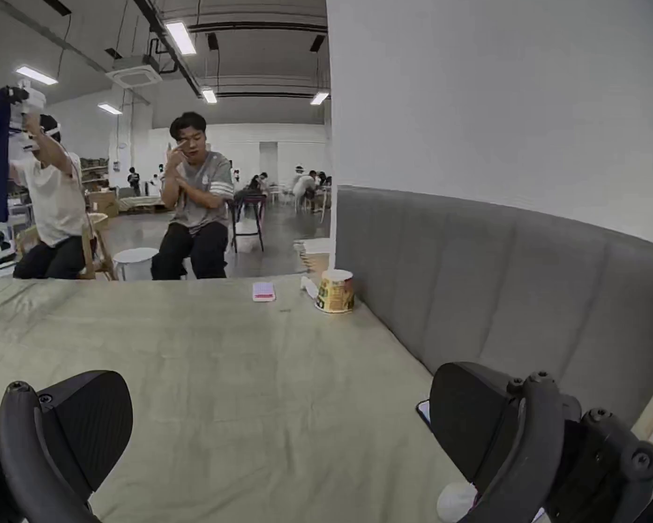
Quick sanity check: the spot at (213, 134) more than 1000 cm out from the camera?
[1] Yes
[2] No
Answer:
2
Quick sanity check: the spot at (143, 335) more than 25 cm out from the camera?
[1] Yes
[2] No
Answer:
1
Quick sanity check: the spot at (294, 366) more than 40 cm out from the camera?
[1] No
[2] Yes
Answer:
2
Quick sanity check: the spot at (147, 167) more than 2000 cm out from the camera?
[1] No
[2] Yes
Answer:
1
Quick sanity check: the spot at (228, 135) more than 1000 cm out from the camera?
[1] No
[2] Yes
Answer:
1
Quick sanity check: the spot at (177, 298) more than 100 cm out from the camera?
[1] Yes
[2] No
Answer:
2
